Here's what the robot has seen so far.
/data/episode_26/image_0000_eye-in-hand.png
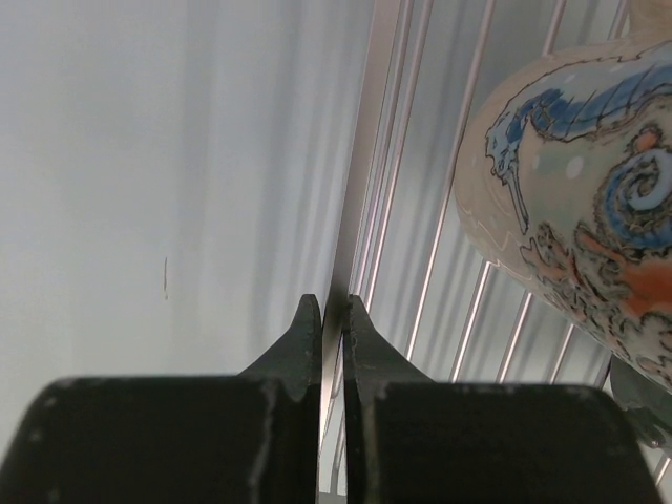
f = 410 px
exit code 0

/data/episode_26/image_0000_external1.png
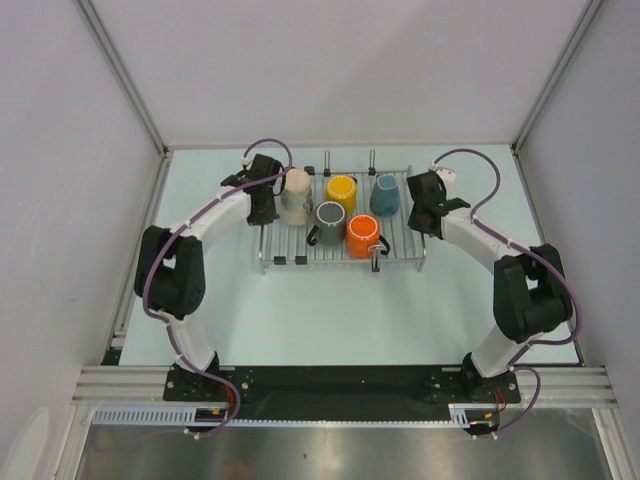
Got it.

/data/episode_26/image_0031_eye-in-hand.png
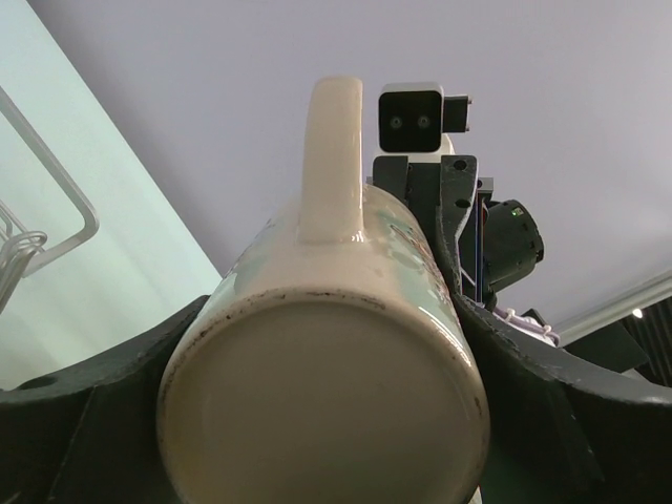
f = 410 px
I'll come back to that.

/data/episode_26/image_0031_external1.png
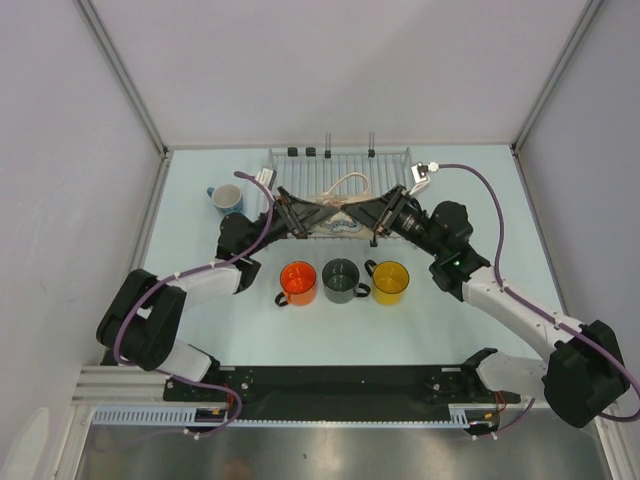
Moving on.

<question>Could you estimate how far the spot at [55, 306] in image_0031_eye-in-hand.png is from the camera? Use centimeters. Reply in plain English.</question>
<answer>The range from the camera to the spot at [55, 306] in image_0031_eye-in-hand.png is 38.6 cm.</answer>
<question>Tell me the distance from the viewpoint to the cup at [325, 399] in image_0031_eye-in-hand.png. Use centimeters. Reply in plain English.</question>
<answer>The range from the camera to the cup at [325, 399] in image_0031_eye-in-hand.png is 8.6 cm.</answer>
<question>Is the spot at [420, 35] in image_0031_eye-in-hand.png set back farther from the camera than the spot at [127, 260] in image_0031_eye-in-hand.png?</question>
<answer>yes</answer>
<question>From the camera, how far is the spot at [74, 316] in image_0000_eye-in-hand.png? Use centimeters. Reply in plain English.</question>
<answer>The distance between the lens and the spot at [74, 316] in image_0000_eye-in-hand.png is 23.4 cm.</answer>
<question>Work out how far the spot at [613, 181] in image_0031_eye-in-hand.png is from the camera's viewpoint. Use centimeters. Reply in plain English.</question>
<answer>The distance between the lens and the spot at [613, 181] in image_0031_eye-in-hand.png is 75.3 cm.</answer>
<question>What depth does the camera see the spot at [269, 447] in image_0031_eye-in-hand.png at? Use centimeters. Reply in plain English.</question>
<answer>The spot at [269, 447] in image_0031_eye-in-hand.png lies at roughly 8.9 cm from the camera.</answer>
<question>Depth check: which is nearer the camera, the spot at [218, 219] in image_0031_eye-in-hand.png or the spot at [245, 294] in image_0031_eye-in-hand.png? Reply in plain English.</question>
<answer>Of the spot at [218, 219] in image_0031_eye-in-hand.png and the spot at [245, 294] in image_0031_eye-in-hand.png, the camera is closer to the spot at [245, 294] in image_0031_eye-in-hand.png.</answer>
